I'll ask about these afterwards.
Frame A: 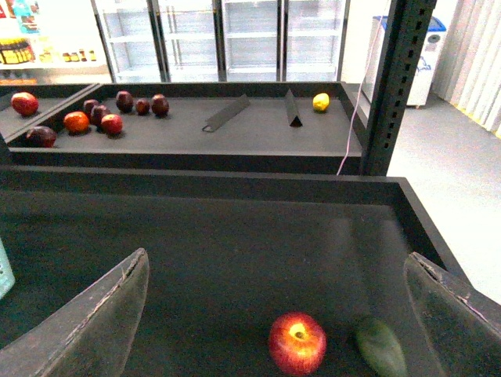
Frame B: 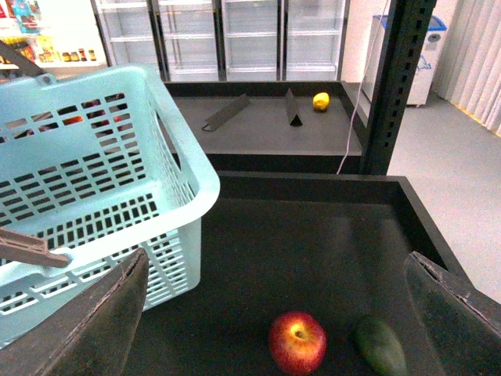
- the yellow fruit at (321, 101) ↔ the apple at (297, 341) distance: 107.2 centimeters
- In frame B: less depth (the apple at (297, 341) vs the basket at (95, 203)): the apple
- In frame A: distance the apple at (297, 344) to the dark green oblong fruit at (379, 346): 11.8 centimeters
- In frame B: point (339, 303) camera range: 54.0 centimeters
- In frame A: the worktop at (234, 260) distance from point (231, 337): 17.1 centimeters
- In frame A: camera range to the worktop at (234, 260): 63.7 centimeters
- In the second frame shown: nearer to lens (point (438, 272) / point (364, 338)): point (438, 272)
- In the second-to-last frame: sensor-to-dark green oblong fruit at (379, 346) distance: 43.2 centimeters
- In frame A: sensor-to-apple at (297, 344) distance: 41.8 centimeters
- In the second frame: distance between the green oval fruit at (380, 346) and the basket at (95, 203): 46.9 centimeters
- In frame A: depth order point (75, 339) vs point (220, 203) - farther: point (220, 203)
